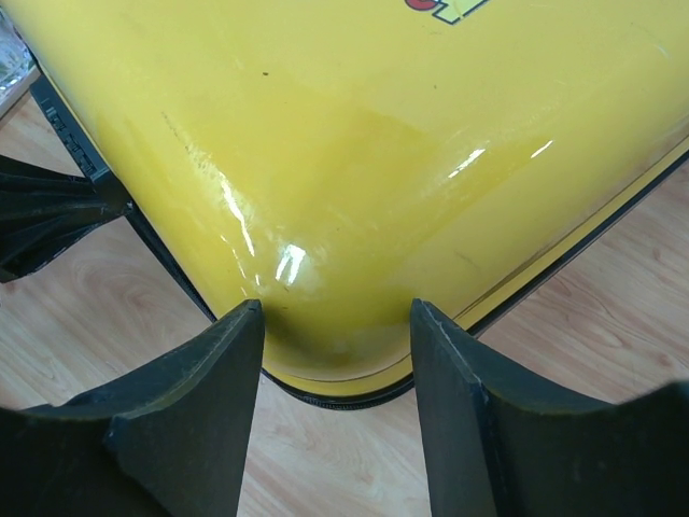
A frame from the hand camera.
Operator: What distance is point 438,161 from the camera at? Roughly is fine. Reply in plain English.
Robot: Relative to the camera, point 438,161 sits at a depth of 0.16 m.
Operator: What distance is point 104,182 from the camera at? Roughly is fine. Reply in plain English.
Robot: Relative to the camera, point 104,182 sits at a depth of 0.22 m.
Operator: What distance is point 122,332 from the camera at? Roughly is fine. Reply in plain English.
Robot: Relative to the camera, point 122,332 sits at a depth of 0.39 m.
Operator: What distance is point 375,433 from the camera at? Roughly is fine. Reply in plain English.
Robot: Relative to the camera, point 375,433 sits at a depth of 0.35 m.
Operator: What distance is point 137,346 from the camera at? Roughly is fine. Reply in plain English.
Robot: Relative to the camera, point 137,346 sits at a depth of 0.39 m.
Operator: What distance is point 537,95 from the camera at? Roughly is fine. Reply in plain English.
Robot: Relative to the camera, point 537,95 sits at a depth of 0.16 m.
